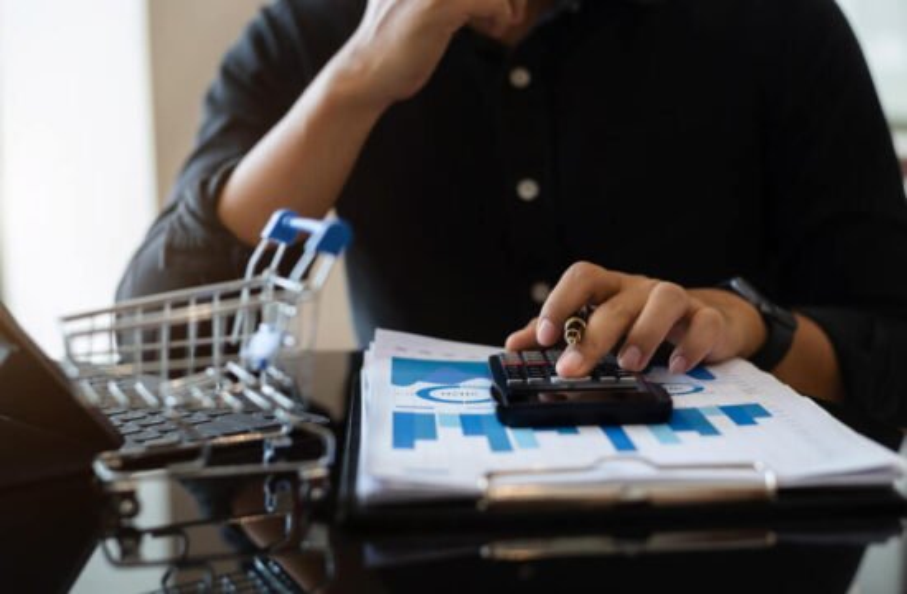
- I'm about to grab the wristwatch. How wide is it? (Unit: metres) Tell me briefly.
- It's about 0.03 metres across.
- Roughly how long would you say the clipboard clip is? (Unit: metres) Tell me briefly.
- My estimate is 0.11 metres.
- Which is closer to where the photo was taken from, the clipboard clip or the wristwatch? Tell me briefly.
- That would be the clipboard clip.
